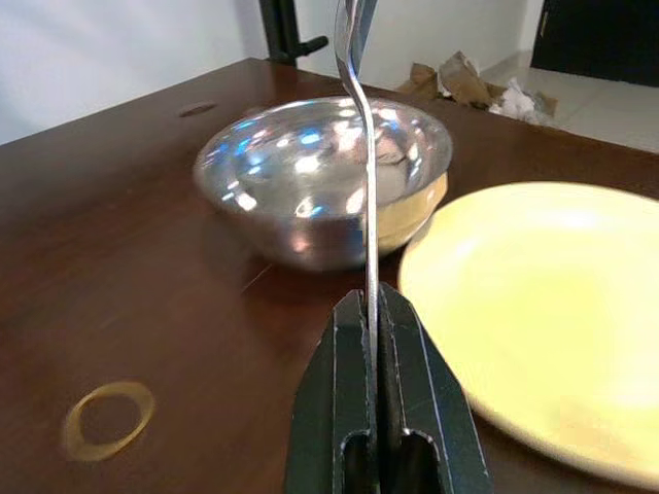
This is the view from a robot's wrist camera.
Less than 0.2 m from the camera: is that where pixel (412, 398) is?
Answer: yes
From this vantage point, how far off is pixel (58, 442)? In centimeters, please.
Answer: 20.8 cm
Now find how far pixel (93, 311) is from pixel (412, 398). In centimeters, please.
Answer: 27.1 cm
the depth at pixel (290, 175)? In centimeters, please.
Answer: 32.7 cm
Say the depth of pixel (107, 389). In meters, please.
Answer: 0.229 m
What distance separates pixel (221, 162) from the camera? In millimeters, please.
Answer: 306 mm
